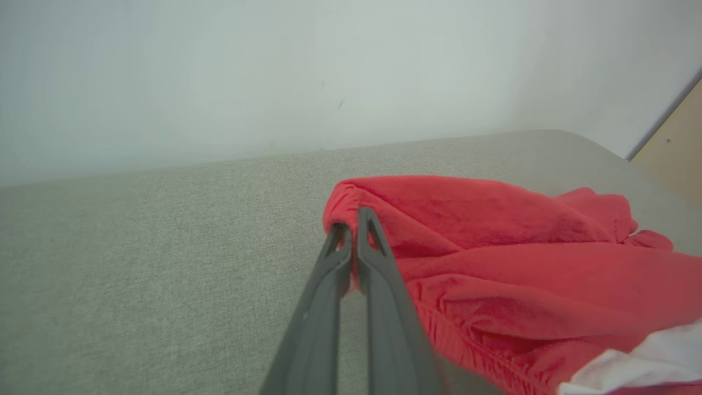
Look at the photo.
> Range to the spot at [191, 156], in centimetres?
around 44.4 cm
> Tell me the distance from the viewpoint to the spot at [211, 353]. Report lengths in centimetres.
around 15.8 cm
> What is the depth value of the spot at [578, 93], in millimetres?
around 647 mm
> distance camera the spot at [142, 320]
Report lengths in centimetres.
around 16.5 cm
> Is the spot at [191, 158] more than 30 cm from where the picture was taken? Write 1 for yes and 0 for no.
1
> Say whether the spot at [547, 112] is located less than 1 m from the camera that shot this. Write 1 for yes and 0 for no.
1
